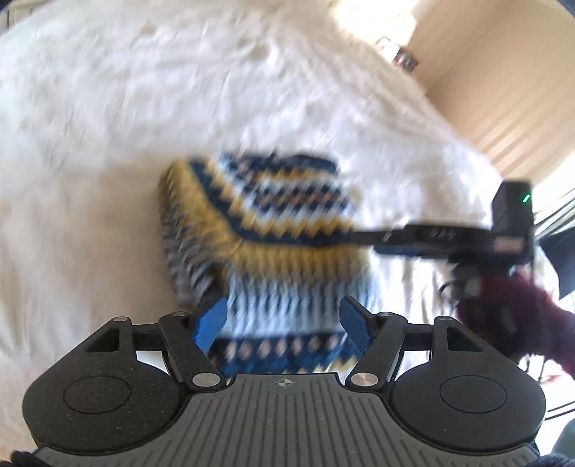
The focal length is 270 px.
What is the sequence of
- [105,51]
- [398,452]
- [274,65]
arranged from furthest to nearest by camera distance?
[274,65]
[105,51]
[398,452]

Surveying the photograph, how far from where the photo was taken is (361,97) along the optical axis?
637 mm

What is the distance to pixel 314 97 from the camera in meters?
0.51

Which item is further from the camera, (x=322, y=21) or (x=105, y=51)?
(x=322, y=21)

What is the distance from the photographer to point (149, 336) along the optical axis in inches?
3.26

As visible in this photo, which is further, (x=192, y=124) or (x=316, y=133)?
(x=316, y=133)

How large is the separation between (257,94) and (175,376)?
45.7 cm

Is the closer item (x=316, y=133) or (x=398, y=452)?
(x=398, y=452)

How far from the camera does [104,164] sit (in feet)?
0.74

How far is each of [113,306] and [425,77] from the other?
2330mm

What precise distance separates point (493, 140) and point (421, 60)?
823 millimetres

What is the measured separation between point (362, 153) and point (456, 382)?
0.47m

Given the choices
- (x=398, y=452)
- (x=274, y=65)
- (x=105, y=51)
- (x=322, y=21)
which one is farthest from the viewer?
(x=322, y=21)

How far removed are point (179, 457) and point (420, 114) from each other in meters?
1.04

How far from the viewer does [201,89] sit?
1.146 feet

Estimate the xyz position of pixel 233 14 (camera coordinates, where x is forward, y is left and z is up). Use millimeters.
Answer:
(640, 178, 760)

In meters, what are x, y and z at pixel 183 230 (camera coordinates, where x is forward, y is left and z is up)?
(0.220, 0.089, 0.009)

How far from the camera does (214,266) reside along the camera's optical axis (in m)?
0.21

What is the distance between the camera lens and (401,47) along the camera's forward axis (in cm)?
139.8

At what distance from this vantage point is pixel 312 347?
22.1cm

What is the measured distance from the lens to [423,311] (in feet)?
1.11

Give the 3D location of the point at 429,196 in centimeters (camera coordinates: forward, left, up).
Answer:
(49.7, -29.9, 9.3)

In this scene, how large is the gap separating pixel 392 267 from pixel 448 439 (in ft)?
1.11
